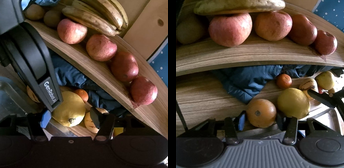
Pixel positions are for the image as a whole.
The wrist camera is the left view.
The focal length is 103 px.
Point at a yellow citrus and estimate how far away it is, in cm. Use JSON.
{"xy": [70, 110], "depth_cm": 14.5}
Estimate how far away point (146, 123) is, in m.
0.180
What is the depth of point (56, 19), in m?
0.215
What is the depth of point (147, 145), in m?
0.040
